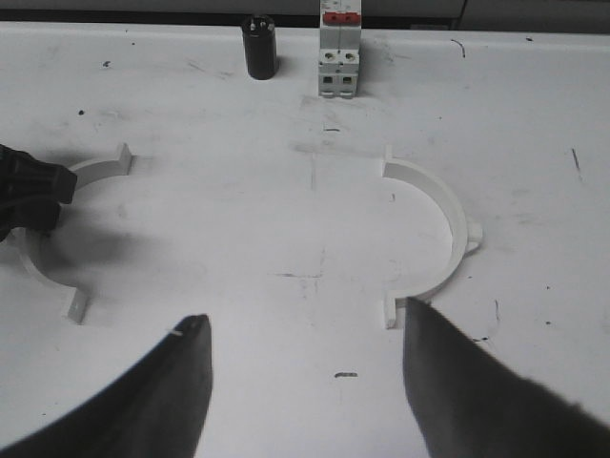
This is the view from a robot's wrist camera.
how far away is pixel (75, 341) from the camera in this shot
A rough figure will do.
0.34 metres.
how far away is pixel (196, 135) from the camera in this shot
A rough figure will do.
0.43 metres.
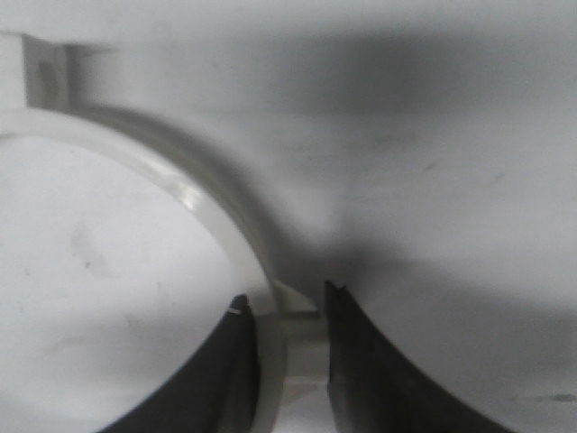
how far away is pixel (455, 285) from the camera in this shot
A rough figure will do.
0.13 metres.
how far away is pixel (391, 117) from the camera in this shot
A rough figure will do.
0.12 metres.
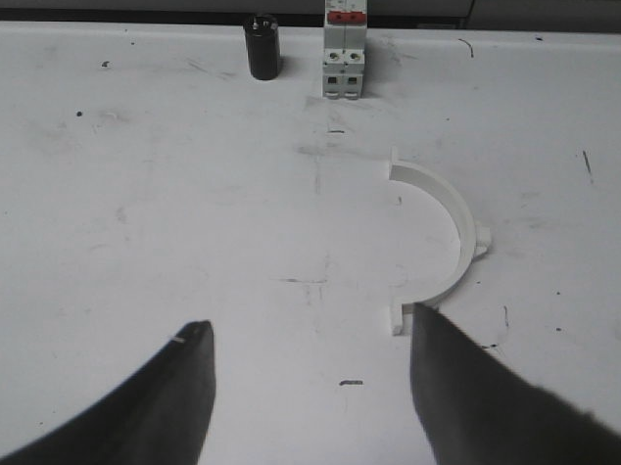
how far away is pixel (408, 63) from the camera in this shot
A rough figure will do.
0.47 metres.
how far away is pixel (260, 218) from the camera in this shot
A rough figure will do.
0.39 metres.
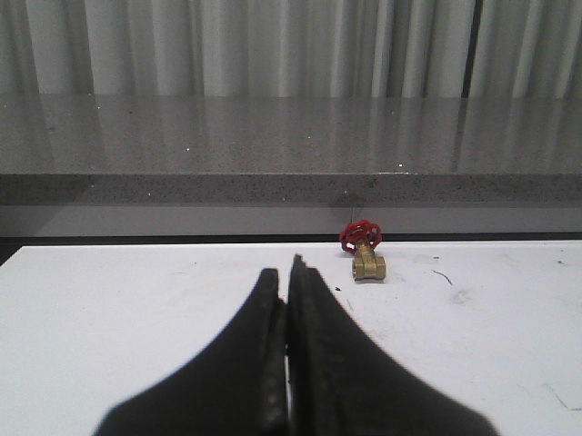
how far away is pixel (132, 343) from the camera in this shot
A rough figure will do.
0.40 metres.
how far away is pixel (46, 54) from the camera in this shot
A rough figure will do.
1.02 metres.
